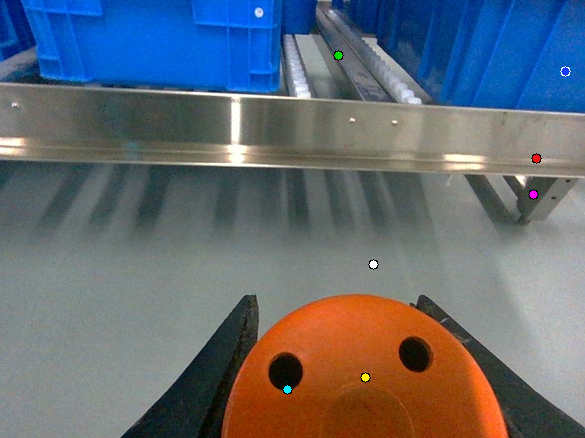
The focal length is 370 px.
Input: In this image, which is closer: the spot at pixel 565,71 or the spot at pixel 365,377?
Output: The spot at pixel 365,377, it seems.
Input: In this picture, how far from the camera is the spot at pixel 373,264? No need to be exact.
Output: The camera is 799 mm from the spot at pixel 373,264.
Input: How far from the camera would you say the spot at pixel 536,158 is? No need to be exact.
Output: Looks like 575 mm.
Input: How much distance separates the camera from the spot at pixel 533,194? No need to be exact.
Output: That's 907 mm.
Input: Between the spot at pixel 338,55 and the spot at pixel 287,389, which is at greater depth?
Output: The spot at pixel 338,55 is the more distant one.
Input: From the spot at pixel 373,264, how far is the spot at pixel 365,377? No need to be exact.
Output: Close to 758 mm.
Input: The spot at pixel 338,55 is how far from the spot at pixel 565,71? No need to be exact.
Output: I get 349 mm.
